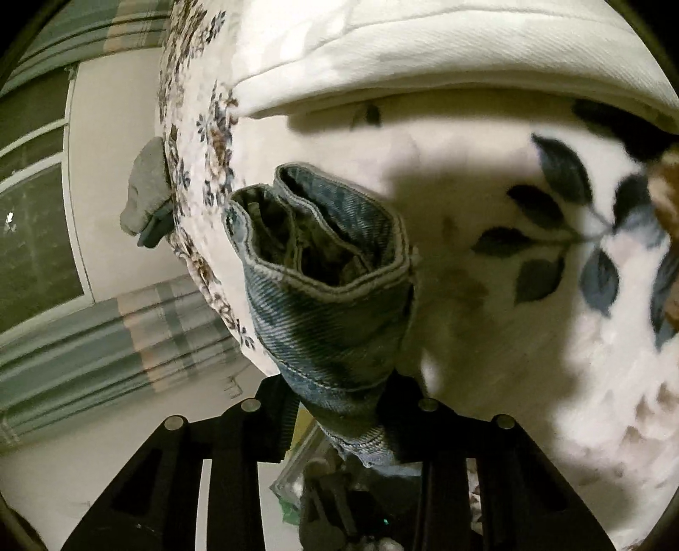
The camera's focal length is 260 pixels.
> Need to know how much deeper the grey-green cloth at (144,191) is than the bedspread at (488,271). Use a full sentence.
From the viewpoint, the grey-green cloth at (144,191) is farther than the bedspread at (488,271) by approximately 539 millimetres.
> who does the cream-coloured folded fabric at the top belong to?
i can't tell who owns it from the photo.
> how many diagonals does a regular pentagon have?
a regular pentagon has five diagonals.
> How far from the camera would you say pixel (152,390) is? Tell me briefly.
The depth of pixel (152,390) is 1350 millimetres.
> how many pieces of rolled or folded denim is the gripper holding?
the gripper is holding one piece of denim.
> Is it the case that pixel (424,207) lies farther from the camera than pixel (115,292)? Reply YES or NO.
NO.
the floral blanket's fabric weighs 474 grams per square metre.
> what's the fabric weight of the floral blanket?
474 grams per square metre
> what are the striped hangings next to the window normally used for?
they're curtains, normally used to block light and give privacy.
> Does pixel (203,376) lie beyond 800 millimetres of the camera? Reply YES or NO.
YES.
